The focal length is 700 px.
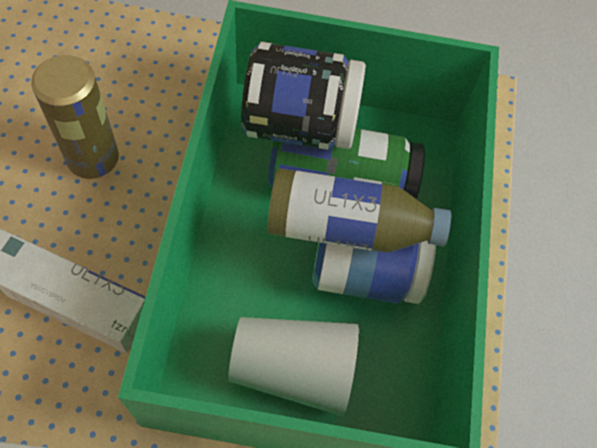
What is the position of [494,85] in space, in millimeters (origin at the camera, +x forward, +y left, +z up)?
(639, -179, 127)

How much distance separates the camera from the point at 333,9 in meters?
1.701

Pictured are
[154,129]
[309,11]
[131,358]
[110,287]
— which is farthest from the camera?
[309,11]

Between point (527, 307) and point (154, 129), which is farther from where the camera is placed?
point (527, 307)

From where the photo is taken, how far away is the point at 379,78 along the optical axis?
2.354 feet

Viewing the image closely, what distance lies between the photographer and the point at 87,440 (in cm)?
59.6

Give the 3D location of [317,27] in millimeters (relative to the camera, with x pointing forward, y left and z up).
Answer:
(665, -18, 187)

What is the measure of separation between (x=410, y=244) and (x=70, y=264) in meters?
0.302

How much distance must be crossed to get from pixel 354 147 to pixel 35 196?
0.318 metres

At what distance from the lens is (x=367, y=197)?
55.6 cm

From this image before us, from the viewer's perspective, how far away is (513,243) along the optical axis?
1455 mm

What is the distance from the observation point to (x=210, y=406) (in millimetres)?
497

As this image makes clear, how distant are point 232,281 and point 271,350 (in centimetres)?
11.6

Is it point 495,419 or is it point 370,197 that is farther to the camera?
point 495,419

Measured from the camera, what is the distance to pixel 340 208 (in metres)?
0.553

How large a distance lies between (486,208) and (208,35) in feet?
1.281

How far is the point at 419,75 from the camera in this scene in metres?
0.702
